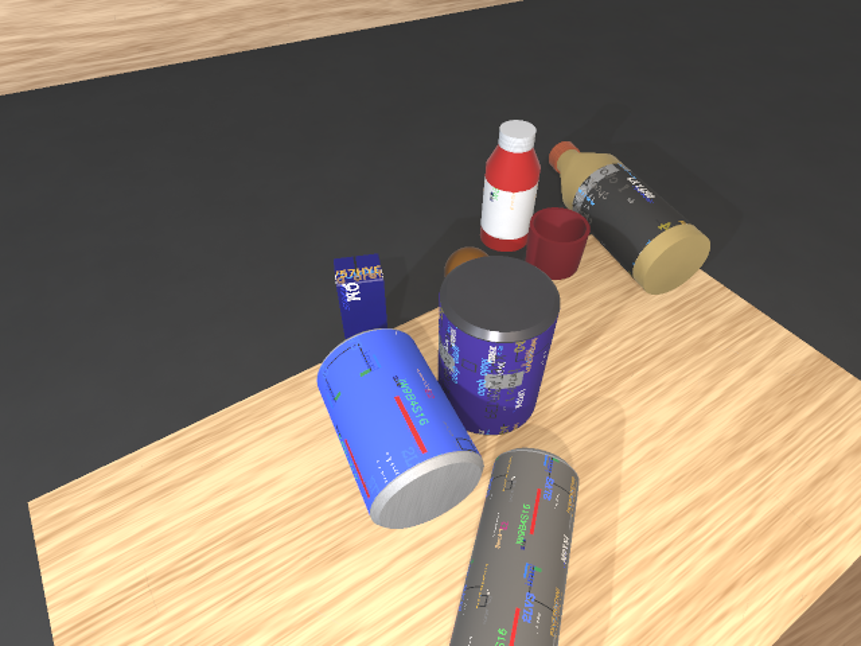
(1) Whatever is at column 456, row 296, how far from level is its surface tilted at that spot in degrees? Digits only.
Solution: 0
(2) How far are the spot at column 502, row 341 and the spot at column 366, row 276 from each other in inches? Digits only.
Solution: 4.4
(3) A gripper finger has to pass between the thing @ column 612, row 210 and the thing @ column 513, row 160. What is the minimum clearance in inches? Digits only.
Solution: 1.6
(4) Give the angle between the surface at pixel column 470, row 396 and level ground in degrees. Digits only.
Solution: 90
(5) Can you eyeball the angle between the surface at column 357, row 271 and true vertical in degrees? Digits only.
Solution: 90
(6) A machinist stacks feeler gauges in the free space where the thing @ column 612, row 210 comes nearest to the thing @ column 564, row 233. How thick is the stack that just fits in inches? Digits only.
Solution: 0.5
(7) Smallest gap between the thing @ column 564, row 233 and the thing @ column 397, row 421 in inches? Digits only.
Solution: 6.2
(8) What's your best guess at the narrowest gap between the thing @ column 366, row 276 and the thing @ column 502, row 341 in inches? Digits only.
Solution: 1.7
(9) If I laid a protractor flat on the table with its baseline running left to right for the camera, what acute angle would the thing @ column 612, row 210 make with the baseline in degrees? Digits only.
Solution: 68
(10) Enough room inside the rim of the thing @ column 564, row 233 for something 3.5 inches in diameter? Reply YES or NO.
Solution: NO
